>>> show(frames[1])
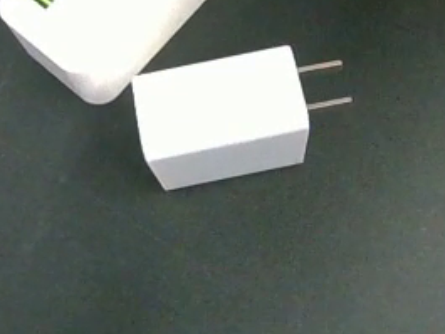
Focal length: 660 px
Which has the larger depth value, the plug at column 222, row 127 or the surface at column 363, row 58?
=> the surface at column 363, row 58
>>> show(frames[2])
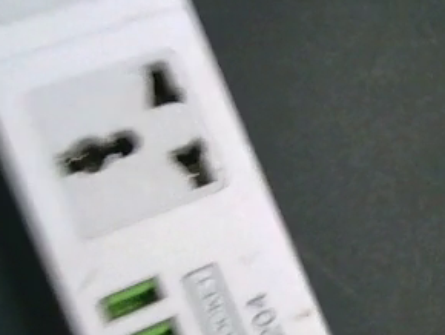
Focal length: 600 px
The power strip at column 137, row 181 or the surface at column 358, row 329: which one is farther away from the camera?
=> the surface at column 358, row 329
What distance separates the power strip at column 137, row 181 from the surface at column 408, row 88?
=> 9.1 centimeters
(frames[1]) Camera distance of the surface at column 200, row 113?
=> 19.8 centimeters
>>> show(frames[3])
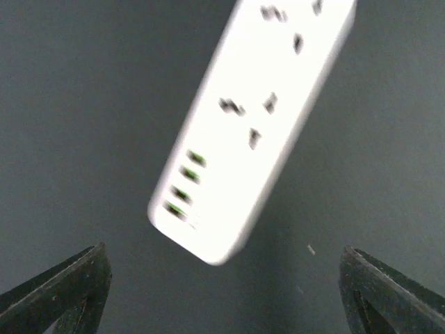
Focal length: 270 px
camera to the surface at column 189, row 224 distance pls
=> 14.7 centimeters
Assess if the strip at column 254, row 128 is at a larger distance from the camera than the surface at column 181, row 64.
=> no
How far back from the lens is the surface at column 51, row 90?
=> 22.5 centimeters
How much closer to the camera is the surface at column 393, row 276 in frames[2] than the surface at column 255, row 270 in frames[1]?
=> 6.7 centimeters
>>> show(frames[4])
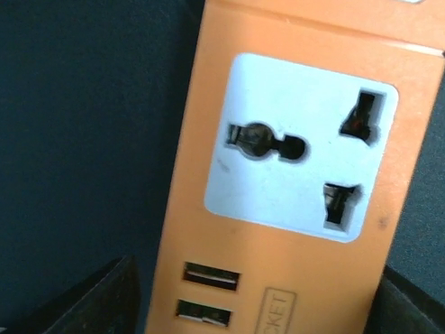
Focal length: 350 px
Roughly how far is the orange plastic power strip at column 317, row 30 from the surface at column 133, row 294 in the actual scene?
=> 7.1 centimeters
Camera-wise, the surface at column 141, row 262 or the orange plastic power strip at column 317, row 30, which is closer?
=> the orange plastic power strip at column 317, row 30
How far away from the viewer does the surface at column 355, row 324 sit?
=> 7.9 centimeters
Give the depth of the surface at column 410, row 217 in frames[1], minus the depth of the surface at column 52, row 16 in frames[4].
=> 13.1 centimeters
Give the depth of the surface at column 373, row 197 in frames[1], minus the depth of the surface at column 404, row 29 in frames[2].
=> 5.3 centimeters
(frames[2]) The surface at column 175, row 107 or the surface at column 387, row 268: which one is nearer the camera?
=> the surface at column 175, row 107
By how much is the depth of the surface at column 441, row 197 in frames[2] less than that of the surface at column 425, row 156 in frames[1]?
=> 6.6 centimeters
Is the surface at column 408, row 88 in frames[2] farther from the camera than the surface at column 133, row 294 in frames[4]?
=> yes
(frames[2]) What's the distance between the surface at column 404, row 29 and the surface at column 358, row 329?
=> 9.1 centimeters
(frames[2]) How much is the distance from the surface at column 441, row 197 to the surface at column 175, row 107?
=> 8.4 centimeters
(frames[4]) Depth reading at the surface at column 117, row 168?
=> 10.9 centimeters
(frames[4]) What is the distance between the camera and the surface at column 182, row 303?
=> 8.3 centimeters
